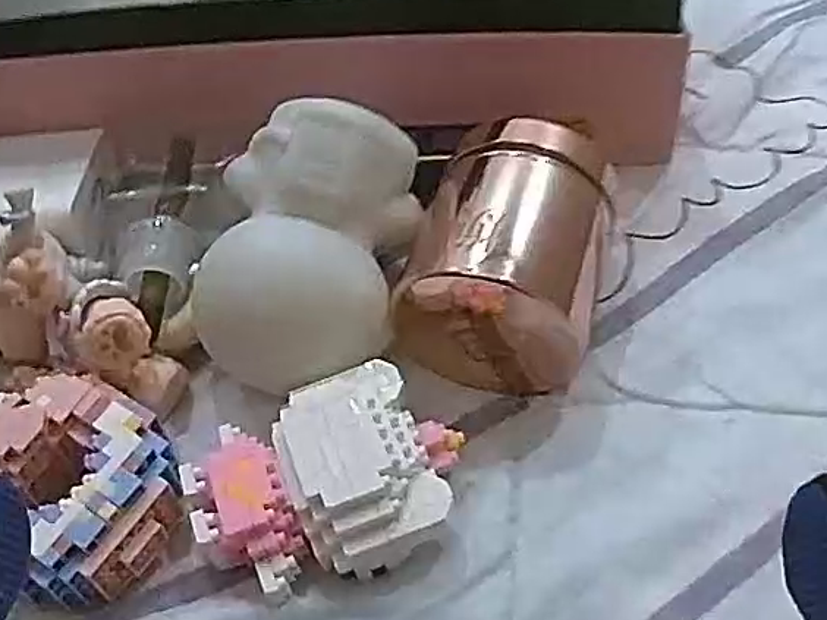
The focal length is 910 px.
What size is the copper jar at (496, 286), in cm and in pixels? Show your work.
Actual span ≈ 6.5 cm
Edges: (479, 387), (526, 119)
Apparent span = √((526 - 479)² + (387 - 119)²) = 272 px
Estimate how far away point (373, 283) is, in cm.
20.4
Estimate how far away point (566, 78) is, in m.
0.242
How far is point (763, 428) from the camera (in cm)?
19.6
